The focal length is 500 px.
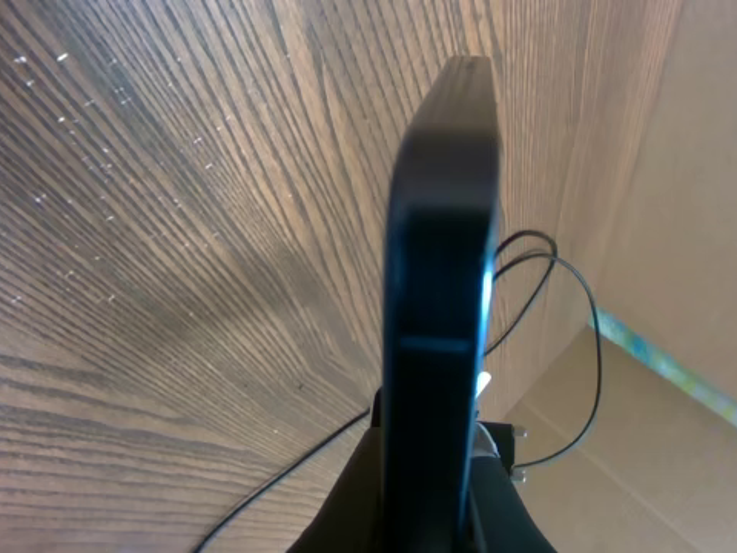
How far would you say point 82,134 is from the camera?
6.94 inches

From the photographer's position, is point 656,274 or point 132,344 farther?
point 656,274

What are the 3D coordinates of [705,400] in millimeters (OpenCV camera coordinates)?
(623, 229, 874)

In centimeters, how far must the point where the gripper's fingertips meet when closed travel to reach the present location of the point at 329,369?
29.3

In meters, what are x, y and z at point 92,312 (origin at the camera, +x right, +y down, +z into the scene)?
(-0.117, 0.015, 0.219)

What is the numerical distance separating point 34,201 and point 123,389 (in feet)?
0.368

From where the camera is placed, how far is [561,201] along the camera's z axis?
0.511 metres

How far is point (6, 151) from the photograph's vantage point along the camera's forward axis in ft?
0.542

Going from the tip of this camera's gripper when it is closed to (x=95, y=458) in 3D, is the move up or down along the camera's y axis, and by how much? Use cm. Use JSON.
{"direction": "down", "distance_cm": 6.2}

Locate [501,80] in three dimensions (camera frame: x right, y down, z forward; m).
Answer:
(0.087, -0.127, 0.319)

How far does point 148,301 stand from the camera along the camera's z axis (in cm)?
23.5

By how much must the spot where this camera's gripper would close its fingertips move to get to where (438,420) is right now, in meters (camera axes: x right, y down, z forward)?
(0.003, -0.017, -0.038)

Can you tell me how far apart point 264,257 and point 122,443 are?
0.127 meters

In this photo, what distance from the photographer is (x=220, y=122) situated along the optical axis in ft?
0.682

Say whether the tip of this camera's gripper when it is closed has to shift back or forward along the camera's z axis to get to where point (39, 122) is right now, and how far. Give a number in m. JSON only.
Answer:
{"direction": "forward", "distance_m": 0.071}

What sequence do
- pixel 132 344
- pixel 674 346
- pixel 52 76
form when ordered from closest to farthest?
pixel 52 76 → pixel 132 344 → pixel 674 346

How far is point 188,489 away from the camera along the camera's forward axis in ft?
1.130

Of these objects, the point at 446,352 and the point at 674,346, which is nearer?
the point at 446,352

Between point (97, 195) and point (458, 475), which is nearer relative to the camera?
point (458, 475)

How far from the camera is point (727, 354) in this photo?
745mm

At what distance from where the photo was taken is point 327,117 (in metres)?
0.243

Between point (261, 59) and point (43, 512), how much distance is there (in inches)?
9.91

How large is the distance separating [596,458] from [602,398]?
4.52 inches

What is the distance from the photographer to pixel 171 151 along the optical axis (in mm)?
201

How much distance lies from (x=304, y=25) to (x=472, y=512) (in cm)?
20.1

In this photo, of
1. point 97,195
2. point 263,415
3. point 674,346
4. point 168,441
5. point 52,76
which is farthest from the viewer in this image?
point 674,346

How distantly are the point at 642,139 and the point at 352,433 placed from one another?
0.477 m
